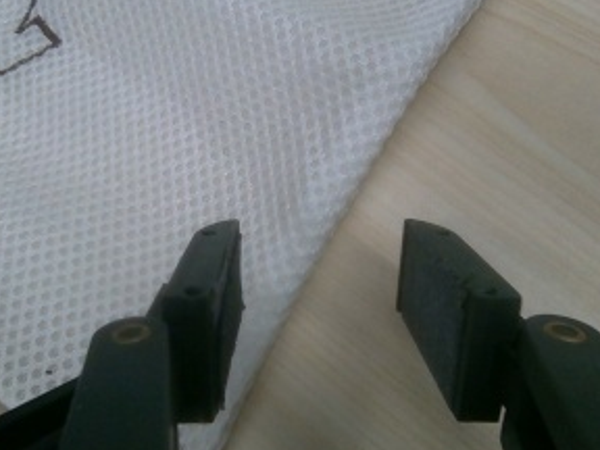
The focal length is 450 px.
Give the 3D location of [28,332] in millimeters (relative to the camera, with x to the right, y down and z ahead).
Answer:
(-73, 29, 118)

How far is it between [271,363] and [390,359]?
32mm

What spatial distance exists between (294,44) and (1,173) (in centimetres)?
10.5

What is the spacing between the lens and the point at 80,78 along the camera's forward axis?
152mm

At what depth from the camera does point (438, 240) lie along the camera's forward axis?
0.09 m

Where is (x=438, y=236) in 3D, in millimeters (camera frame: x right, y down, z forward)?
(26, 2, 88)

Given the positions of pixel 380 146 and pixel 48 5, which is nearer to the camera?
pixel 380 146

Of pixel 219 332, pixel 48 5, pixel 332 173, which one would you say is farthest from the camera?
pixel 48 5

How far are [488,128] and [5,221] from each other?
0.480 feet

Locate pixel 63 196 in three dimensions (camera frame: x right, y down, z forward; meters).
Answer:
(-0.073, -0.009, 0.136)

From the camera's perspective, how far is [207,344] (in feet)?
0.24

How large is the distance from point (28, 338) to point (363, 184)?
0.319ft

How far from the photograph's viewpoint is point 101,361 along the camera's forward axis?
60mm

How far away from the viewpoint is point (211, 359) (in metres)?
0.07

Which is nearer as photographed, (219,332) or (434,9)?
(219,332)

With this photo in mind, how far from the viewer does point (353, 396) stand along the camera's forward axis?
0.12 meters

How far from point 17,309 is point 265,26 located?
0.357ft

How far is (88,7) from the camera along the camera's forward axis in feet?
0.52

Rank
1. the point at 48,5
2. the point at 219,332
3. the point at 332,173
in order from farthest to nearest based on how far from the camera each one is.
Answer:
the point at 48,5 > the point at 332,173 > the point at 219,332

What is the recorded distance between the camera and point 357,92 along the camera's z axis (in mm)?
119

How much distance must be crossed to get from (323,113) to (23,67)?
0.12 meters

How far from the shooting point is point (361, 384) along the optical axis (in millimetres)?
120
